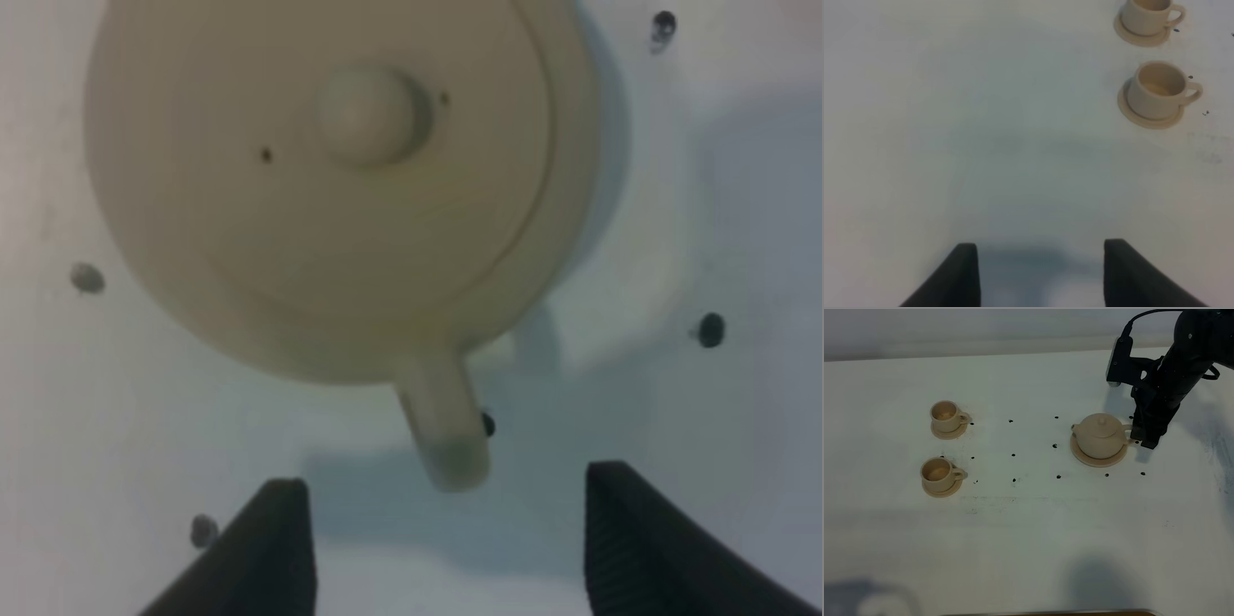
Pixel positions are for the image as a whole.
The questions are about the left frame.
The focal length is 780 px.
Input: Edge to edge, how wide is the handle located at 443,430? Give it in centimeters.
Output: 1.2cm.
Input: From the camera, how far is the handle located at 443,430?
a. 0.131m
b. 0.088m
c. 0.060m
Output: a
